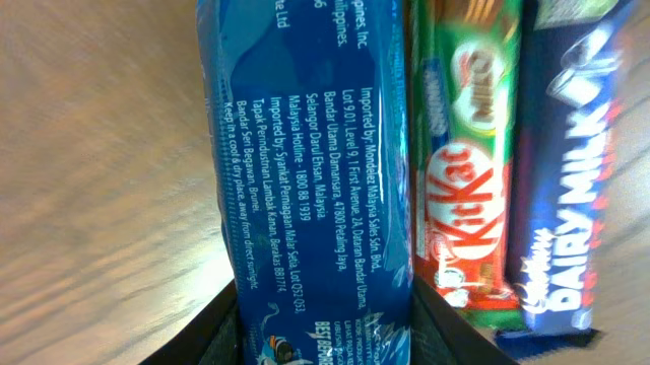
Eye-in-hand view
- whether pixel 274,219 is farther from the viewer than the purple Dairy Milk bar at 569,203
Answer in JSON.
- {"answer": false}
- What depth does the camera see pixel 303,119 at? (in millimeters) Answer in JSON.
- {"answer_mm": 64}
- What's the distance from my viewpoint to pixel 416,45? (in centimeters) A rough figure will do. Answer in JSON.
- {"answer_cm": 10}
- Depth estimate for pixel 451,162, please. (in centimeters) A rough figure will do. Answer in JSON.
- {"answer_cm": 10}
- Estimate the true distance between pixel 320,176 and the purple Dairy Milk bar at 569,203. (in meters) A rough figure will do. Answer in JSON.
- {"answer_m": 0.09}
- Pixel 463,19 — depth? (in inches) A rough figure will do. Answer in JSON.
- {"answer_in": 4}
